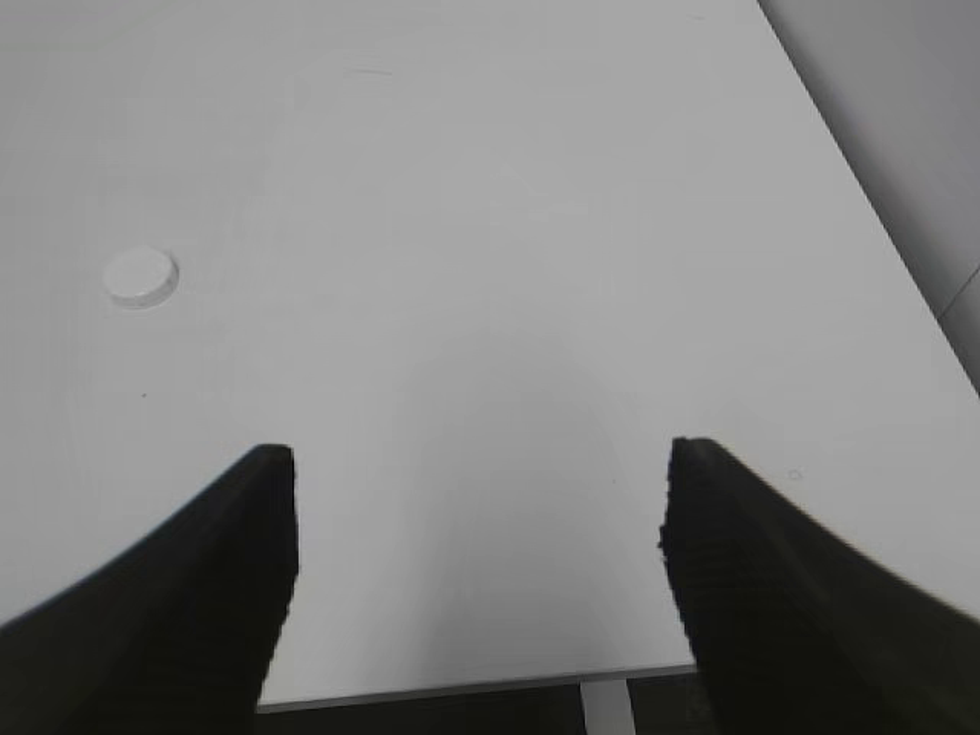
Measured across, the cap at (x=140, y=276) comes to 1.7 in.
